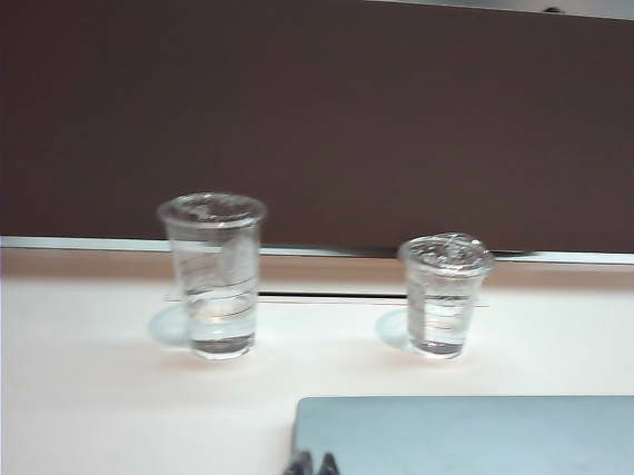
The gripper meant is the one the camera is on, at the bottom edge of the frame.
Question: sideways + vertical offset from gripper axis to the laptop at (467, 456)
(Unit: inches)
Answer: Right: 3.2 inches, then down: 8.6 inches

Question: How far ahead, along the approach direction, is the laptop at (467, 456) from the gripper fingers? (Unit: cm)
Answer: 19.2 centimeters

